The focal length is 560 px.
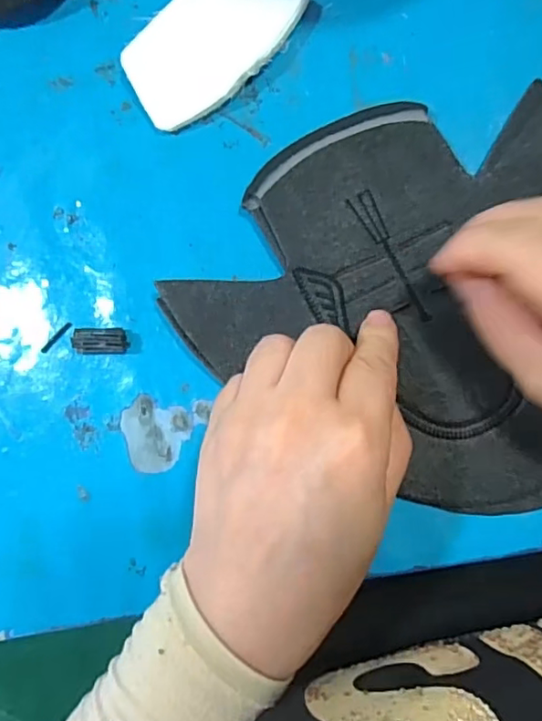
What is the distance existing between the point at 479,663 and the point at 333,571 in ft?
0.183

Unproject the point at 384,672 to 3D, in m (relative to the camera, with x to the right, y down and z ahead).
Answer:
(0.040, 0.109, 0.204)

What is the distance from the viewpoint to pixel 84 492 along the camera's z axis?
278 millimetres

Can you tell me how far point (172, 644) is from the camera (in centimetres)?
20.5

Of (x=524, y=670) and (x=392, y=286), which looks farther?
(x=392, y=286)

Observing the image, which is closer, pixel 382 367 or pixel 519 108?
pixel 382 367

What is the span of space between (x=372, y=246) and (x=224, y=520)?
0.142m

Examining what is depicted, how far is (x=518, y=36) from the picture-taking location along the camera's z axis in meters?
0.274

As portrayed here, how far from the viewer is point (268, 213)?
267 millimetres

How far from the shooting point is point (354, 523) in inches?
7.94

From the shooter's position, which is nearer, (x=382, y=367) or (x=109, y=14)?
(x=382, y=367)

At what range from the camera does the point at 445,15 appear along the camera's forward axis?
0.275 m

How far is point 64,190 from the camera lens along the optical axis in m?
0.283

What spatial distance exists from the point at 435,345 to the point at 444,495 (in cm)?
6.9

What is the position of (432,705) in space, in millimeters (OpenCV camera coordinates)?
(51, 108, 183)

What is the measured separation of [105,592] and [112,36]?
0.280m

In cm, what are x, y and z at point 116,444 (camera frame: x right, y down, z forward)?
(-7.6, 4.1, 27.9)

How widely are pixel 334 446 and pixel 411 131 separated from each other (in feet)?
0.525

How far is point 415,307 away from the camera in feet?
0.867

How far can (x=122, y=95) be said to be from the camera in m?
0.283

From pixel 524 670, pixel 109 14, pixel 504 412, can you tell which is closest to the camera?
pixel 524 670

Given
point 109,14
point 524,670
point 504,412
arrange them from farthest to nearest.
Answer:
1. point 109,14
2. point 504,412
3. point 524,670

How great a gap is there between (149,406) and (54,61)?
0.186m
